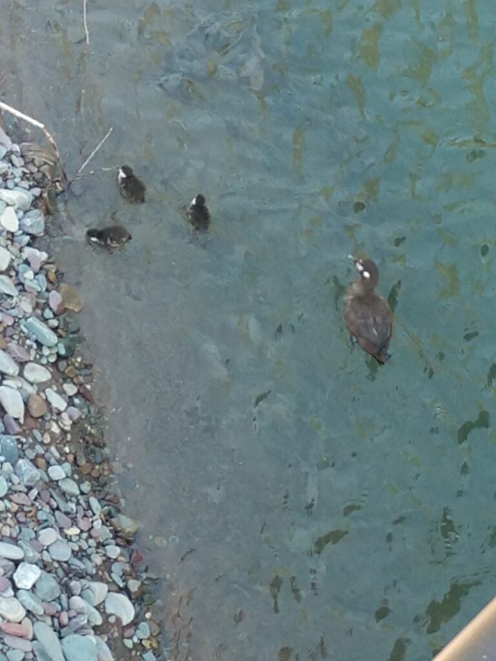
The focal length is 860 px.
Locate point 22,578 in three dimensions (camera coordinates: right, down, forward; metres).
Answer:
(-1.32, 1.45, 5.03)

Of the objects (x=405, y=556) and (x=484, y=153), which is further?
(x=484, y=153)

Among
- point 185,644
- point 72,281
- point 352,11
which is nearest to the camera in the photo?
point 185,644

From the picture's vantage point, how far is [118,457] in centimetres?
631

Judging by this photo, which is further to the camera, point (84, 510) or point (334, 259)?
point (334, 259)

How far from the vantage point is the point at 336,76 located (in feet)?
26.0

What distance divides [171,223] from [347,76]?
221 centimetres

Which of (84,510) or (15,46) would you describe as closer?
(84,510)

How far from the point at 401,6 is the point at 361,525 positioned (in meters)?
5.02

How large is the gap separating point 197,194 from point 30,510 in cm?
315

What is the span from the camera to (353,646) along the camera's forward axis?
5.88m

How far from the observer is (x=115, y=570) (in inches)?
229

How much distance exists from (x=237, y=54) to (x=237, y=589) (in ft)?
15.8

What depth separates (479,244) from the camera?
23.7 ft

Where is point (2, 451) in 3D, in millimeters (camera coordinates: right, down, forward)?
(-1582, 779, 5523)

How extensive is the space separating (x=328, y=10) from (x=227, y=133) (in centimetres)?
172

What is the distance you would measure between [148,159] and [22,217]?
4.17 ft

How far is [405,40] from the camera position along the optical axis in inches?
319

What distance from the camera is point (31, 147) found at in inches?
289

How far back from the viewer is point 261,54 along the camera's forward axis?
8.00 metres

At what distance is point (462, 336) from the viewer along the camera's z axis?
685 centimetres

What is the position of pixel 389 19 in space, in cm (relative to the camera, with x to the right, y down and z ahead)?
(135, -297, 819)

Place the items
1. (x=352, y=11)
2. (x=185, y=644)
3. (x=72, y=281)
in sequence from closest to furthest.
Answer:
(x=185, y=644) < (x=72, y=281) < (x=352, y=11)
